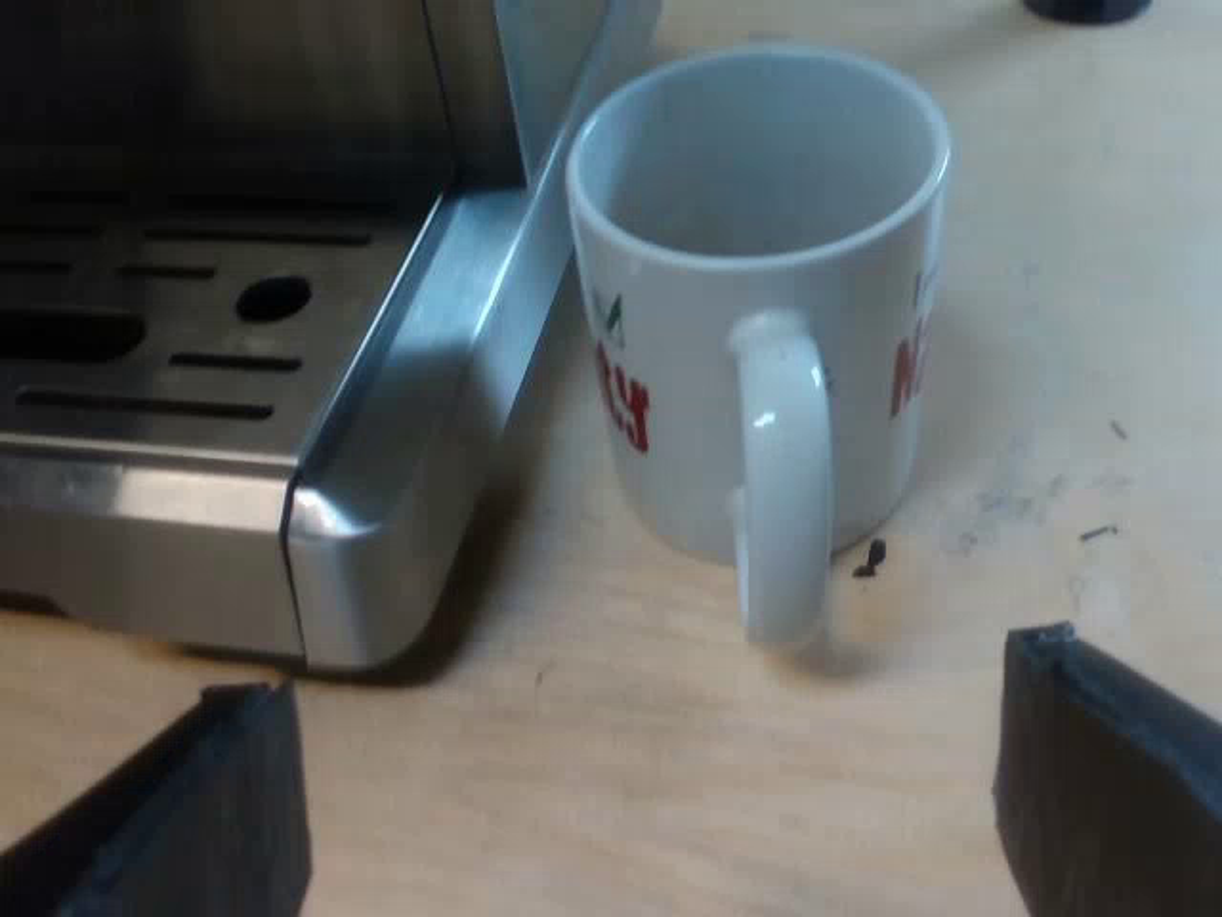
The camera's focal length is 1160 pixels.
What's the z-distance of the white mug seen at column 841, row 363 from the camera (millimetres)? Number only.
248

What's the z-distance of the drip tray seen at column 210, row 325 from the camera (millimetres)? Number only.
291

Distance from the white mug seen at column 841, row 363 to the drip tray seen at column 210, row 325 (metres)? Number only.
0.155

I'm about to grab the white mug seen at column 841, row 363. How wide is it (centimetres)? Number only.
7.6

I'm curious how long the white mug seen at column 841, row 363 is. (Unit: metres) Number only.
0.124

